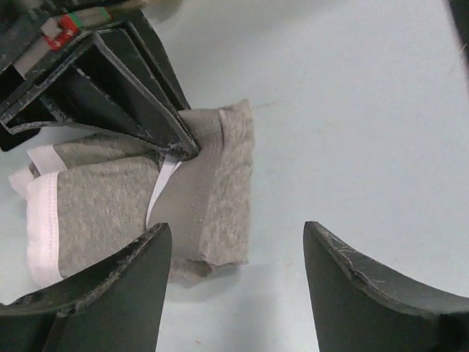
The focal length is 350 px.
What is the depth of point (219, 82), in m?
0.235
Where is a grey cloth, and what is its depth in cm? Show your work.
Pixel: (203, 204)
Edges: (196, 281), (205, 110)
Size in pixels = √((205 − 196)² + (281 − 110)²) = 171 px
Actual size ≈ 10.0 cm
Depth = focal length × actual size / size in pixels = 350 × 10.0 / 171 = 20.5 cm
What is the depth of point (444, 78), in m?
0.176
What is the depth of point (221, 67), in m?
0.237
